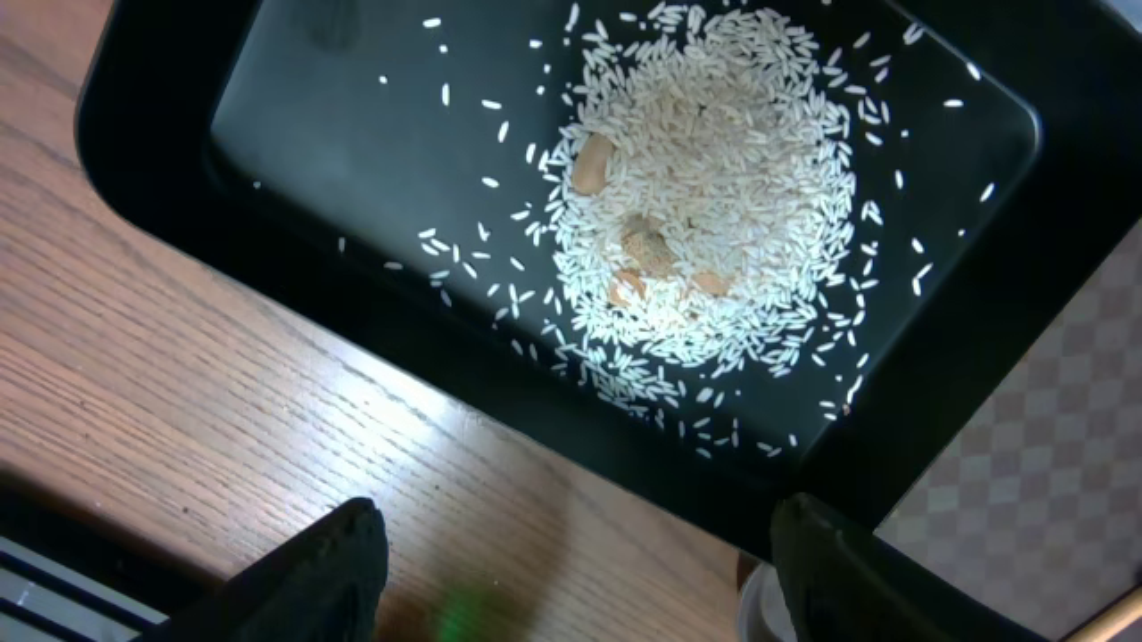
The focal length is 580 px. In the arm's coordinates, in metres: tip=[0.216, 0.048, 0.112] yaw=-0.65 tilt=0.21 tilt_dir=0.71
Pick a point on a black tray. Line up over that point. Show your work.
Black tray: pixel (204, 170)
Where the gripper would land: (558, 331)
Gap right in the picture ~ -0.120 m
Gap up in the picture ~ 0.057 m
Picture right, in the arm's axes = (cos(yaw), sin(yaw)) = (cos(-0.65), sin(-0.65)) = (0.796, -0.605)
Picture up, in the arm's axes = (-sin(yaw), cos(yaw)) = (0.605, 0.796)
Move = gap right * picture right + gap up * picture up = -0.120 * (0.796, -0.605) + 0.057 * (0.605, 0.796) = (-0.061, 0.118) m
New position = tip + move = (0.216, 0.048) + (-0.061, 0.118) = (0.155, 0.166) m
Distance to move = sqrt((-0.061)**2 + 0.118**2) = 0.133 m
Lined up before the move (within 0.02 m)? 0.133 >= 0.02, so no
